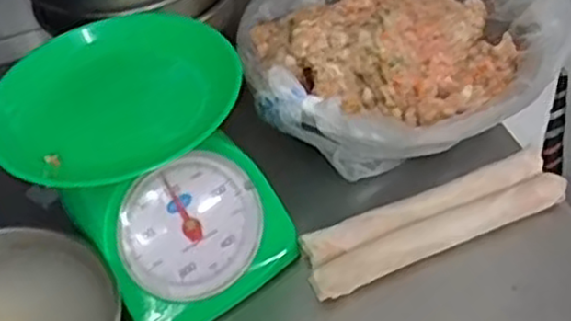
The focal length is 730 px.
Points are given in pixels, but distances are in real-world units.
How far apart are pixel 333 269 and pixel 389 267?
42 millimetres

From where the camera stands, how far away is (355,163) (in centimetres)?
60.7

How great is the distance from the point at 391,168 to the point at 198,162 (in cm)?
16.9

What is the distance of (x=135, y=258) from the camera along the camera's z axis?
0.53 meters

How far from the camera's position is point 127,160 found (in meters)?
0.49

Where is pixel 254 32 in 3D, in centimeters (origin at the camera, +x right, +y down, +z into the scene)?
(-2.7, -11.4, 65.1)

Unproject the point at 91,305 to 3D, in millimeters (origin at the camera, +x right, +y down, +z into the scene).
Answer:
(-137, 103, 541)

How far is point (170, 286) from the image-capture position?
1.774 feet

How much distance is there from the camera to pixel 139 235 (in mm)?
532

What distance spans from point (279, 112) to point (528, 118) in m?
0.51

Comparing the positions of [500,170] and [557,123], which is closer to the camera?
[500,170]

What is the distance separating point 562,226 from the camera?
56.8cm

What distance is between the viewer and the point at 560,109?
97.3 centimetres

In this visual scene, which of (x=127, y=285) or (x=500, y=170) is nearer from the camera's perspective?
(x=127, y=285)

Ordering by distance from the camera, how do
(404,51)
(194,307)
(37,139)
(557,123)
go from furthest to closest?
(557,123)
(404,51)
(194,307)
(37,139)

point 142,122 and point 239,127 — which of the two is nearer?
point 142,122

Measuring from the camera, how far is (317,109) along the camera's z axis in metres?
0.57

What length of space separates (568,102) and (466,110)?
1.516ft

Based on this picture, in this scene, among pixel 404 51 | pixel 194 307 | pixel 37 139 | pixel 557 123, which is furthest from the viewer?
pixel 557 123

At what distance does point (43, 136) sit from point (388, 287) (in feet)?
0.87

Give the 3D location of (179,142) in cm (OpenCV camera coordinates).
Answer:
(-7.0, -1.3, 49.5)

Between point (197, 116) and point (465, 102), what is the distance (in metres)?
0.22

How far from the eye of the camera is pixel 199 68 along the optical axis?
512 millimetres
